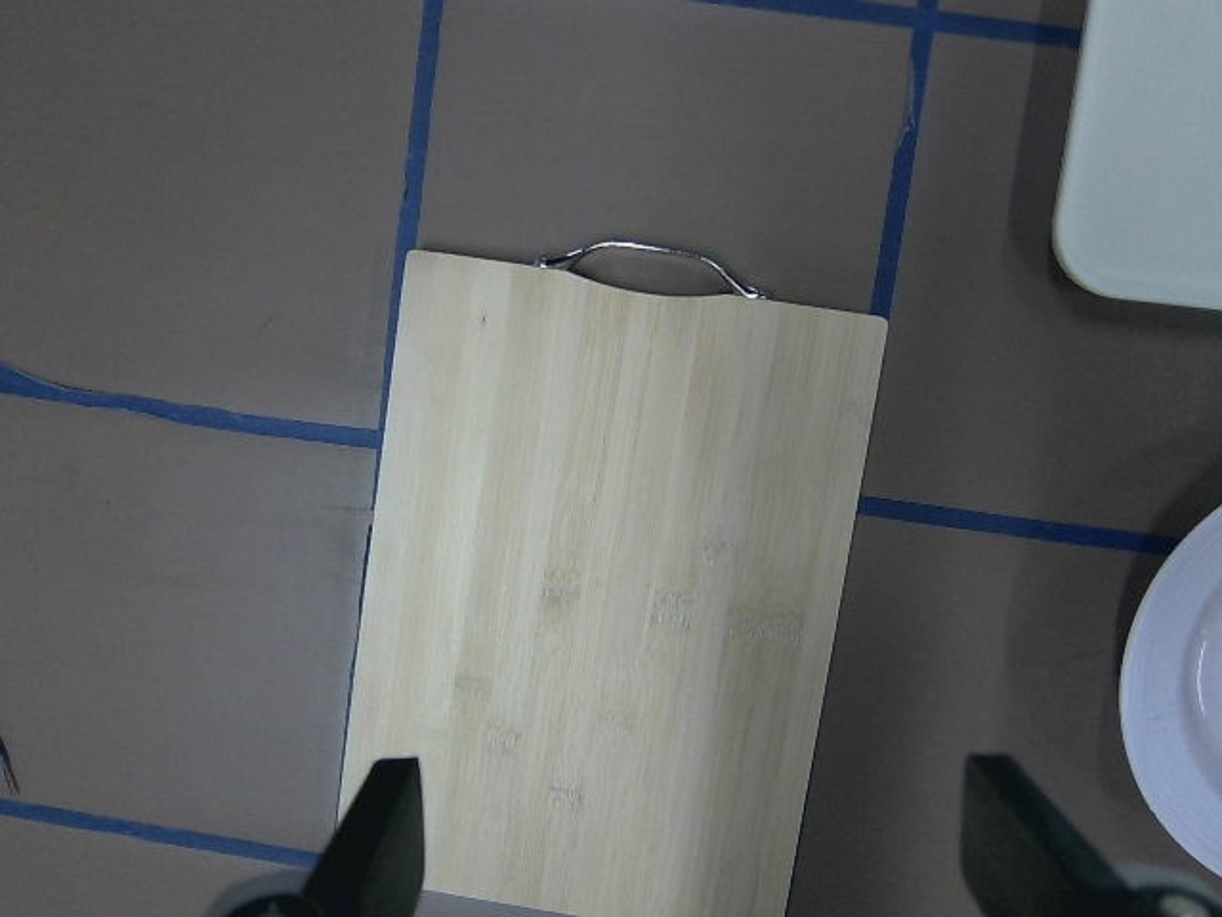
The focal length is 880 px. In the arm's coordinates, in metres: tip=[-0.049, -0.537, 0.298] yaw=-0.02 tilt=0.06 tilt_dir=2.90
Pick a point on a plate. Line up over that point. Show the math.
Plate: at (1173, 654)
Where the gripper would land: (673, 520)
Error right in the image ≈ 0.242 m
Error up in the image ≈ -0.065 m
Image right, in the arm's axes = (cos(yaw), sin(yaw)) = (cos(-0.02), sin(-0.02)) = (1.000, -0.020)
Image up, in the arm's axes = (-sin(yaw), cos(yaw)) = (0.020, 1.000)
Move = error right × image right + error up × image up = 0.242 × (1.000, -0.020) + (-0.065) × (0.020, 1.000) = (0.241, -0.070) m
Goal = tip + move = (-0.049, -0.537) + (0.241, -0.070) = (0.192, -0.607) m
Length of the move = √(0.241² + (-0.070)²) = 0.251 m
Lined up already (within 0.02 m)? 0.251 ≥ 0.02, so no
